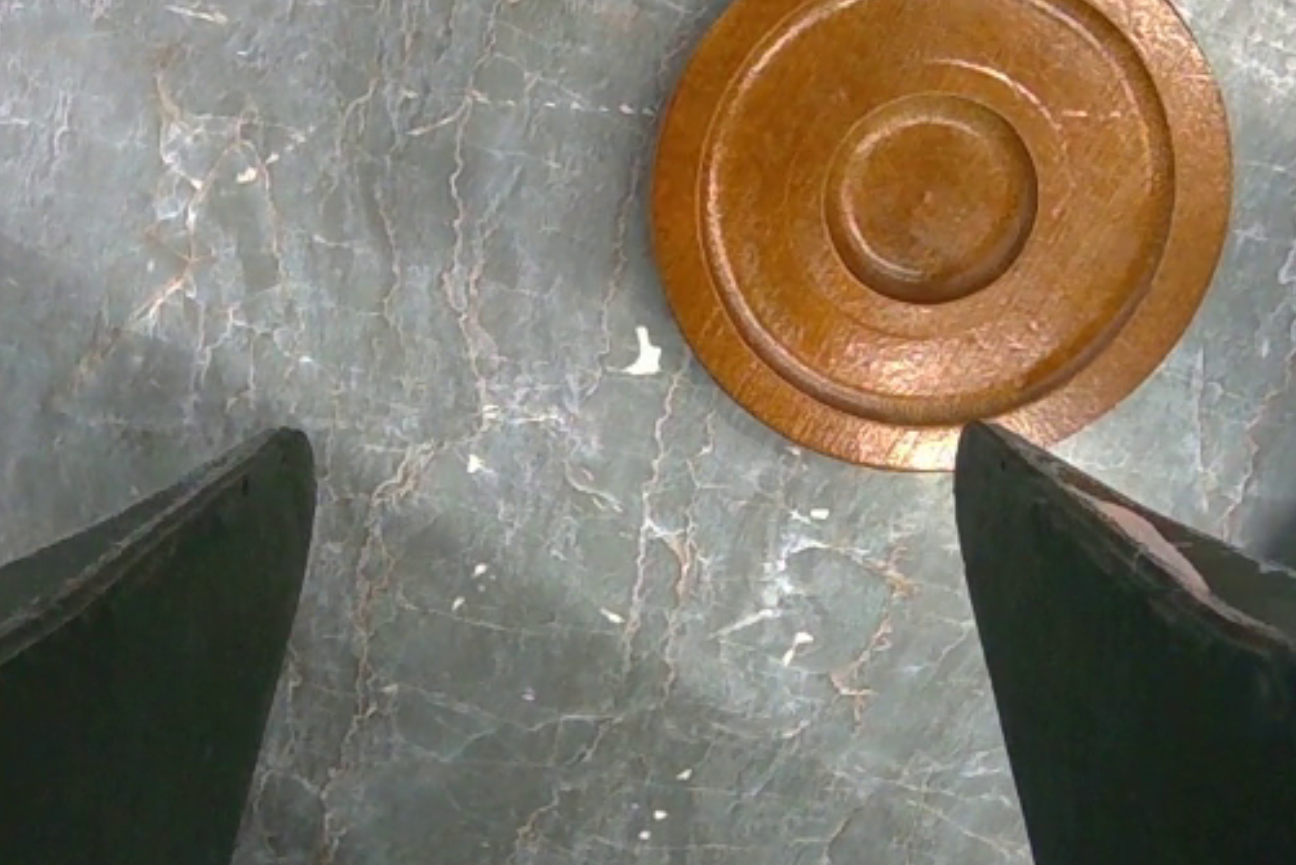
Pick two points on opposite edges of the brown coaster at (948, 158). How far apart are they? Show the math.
Actual size ≈ 10.8 cm
Edges: (658, 263), (1221, 108)
Size in pixels = √((1221 − 658)² + (263 − 108)²) = 584 px
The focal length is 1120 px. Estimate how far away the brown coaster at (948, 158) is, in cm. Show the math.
Depth = focal length × actual size ÷ size in pixels = 1120 × 10.8 ÷ 584 = 20.7 cm
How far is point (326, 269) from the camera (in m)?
0.239
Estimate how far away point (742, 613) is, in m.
0.254
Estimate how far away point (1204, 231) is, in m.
0.209
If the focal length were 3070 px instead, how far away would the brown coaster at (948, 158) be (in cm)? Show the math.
Depth = focal length × actual size ÷ size in pixels = 3070 × 10.8 ÷ 584 = 56.8 cm
